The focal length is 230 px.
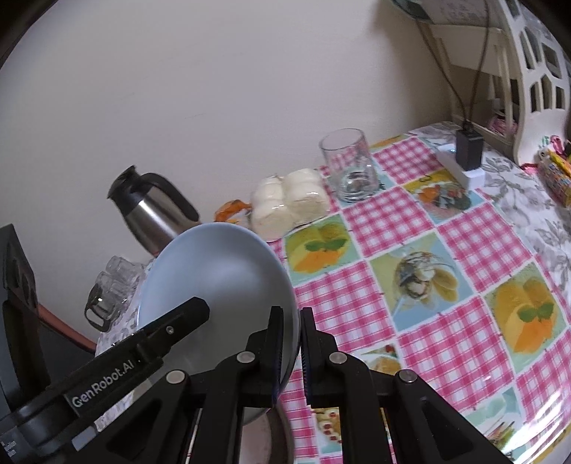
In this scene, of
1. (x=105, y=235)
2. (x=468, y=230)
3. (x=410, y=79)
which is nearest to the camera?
(x=468, y=230)

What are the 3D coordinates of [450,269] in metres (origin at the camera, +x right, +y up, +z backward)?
(0.220, -0.045, -0.244)

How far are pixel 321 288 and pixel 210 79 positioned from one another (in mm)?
475

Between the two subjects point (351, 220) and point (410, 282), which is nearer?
point (410, 282)

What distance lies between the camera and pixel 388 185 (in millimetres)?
401

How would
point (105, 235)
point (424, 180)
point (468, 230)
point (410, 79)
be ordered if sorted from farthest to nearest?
1. point (105, 235)
2. point (410, 79)
3. point (424, 180)
4. point (468, 230)

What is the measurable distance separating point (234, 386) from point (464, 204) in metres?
0.397

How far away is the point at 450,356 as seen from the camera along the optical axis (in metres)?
0.178

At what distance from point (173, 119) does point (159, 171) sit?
140 mm

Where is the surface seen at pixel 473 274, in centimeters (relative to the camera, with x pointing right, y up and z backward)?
(24.6, -4.9, -22.1)

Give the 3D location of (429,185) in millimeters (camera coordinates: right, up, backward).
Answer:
(259, 90, -349)

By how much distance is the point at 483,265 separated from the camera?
21.9 cm

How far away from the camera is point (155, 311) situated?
0.440 ft

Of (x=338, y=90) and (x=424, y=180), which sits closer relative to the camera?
(x=424, y=180)

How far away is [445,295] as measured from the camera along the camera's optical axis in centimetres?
22.6

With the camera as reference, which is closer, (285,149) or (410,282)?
(410,282)

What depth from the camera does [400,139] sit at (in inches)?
18.40

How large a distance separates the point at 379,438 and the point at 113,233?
2.650 feet

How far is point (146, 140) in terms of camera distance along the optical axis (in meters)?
0.451

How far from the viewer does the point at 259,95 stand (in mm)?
438

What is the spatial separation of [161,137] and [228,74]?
0.699ft

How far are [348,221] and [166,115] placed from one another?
461 mm

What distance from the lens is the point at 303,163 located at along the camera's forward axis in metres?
0.554
